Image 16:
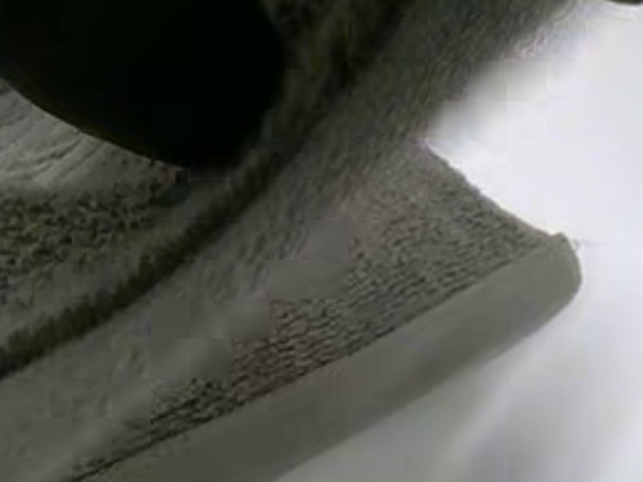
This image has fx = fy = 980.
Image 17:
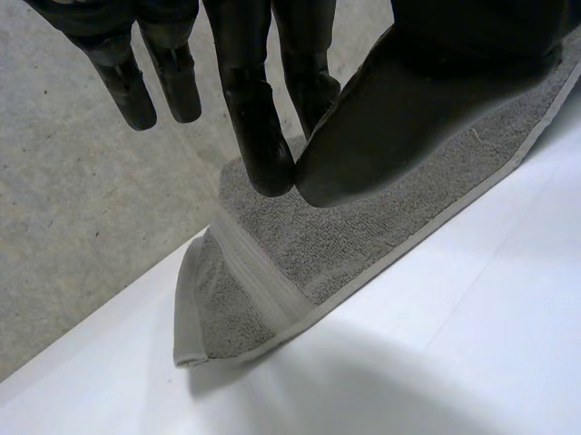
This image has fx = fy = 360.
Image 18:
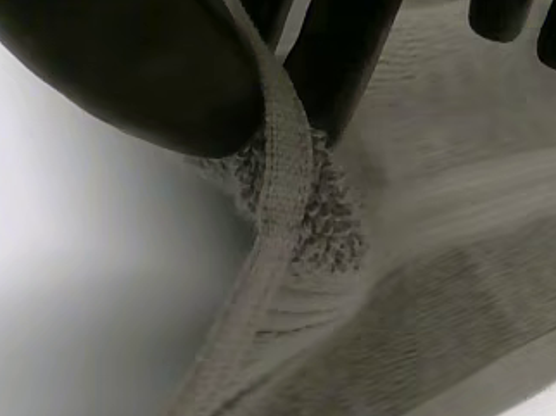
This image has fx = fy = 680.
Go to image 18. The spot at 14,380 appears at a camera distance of 23.6 cm.
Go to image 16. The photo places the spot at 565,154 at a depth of 37.1 cm.
